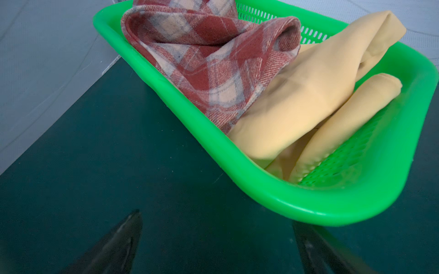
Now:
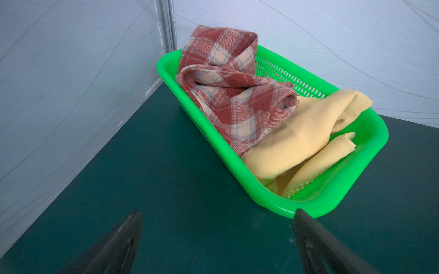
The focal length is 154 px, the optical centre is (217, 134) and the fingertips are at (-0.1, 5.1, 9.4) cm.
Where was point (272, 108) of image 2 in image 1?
[265, 50]
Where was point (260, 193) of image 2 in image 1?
[254, 180]
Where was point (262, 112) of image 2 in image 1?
[250, 61]
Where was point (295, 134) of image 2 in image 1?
[301, 86]
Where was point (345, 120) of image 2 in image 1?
[367, 63]
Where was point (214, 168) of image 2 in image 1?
[193, 155]
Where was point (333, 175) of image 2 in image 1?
[375, 136]
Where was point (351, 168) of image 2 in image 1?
[402, 122]
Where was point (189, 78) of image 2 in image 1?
[144, 33]
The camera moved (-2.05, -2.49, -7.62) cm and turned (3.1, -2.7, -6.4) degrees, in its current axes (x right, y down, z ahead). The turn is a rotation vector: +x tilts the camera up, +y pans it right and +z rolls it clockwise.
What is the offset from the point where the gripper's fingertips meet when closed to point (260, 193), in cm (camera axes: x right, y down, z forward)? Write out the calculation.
In image 1: (254, 180)
Lens distortion: small
With the camera's turn undone = (254, 180) rotated by (-3.1, 2.7, 6.4) degrees = (256, 194)
Shift in x = 256 − 260 = -4 px, too small to triangulate
Depth ≈ 15.3 cm
Right of the camera ≈ 4.2 cm
Down from the camera ≈ 5.5 cm
Offset = (right, down, depth) − fingertips = (4.2, 5.5, 15.3) − (-0.1, 5.1, 9.4) = (4.3, 0.4, 5.9) cm
Between the fingers? no
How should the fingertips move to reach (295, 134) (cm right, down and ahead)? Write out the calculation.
In image 1: (301, 86)
Lens distortion: small, but non-square pixels can throw off triangulation
Depth ≈ 22.2 cm
Right of the camera = (x − centre x) × depth ÷ focal length = (295 − 217) × 22.2 ÷ 154 = 11.2 cm
Down from the camera = (y − centre y) × depth ÷ focal length = (134 − 134) × 22.2 ÷ 154 = 0.0 cm
Offset = (right, down, depth) − fingertips = (11.2, 0.0, 22.2) − (-0.1, 5.1, 9.4) = (11.3, -5.1, 12.8) cm
Between the fingers? no
